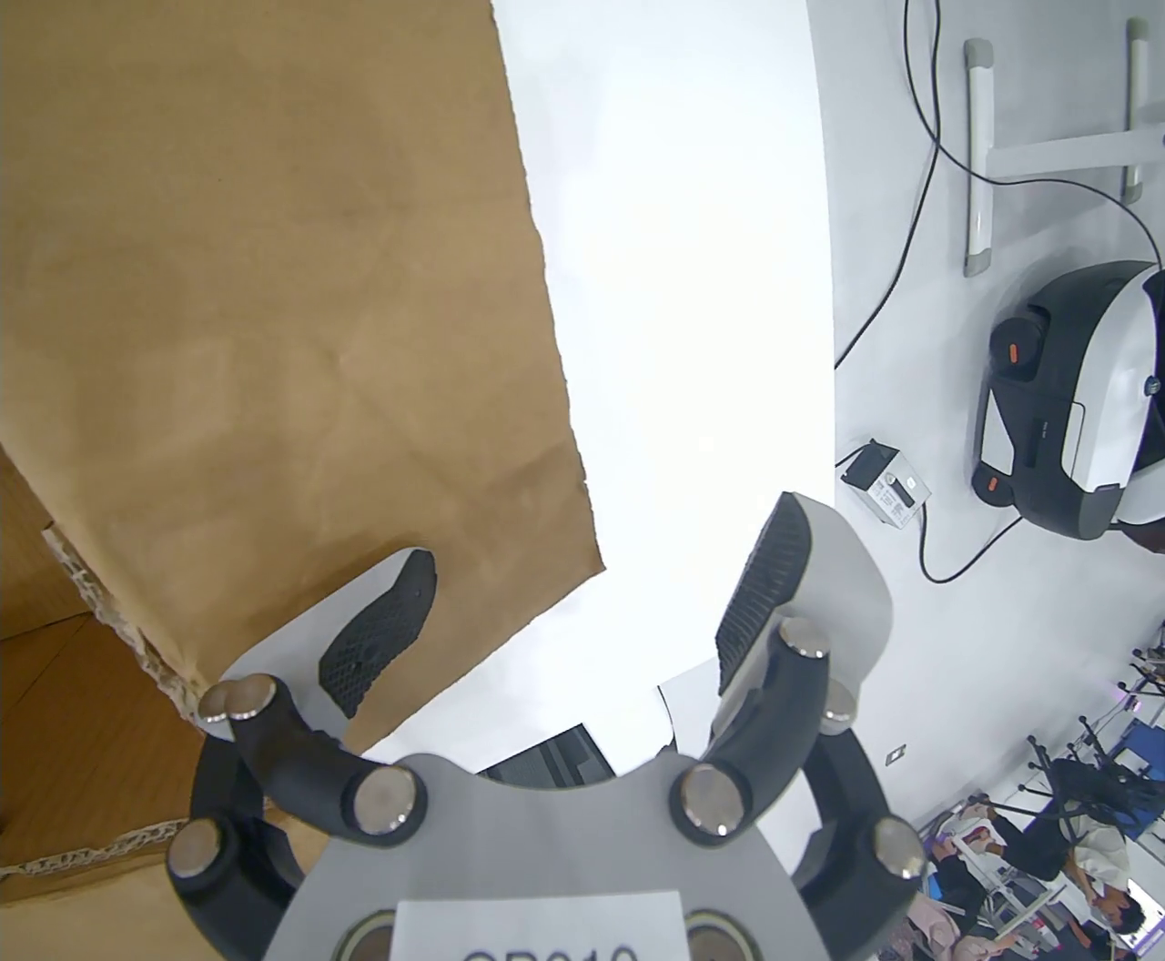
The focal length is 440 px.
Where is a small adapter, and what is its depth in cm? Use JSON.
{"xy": [887, 482], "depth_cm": 102.5}
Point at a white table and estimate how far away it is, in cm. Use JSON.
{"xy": [691, 271], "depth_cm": 24.3}
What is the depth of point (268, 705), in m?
0.075
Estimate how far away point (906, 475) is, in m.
1.036
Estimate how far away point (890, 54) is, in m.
0.720
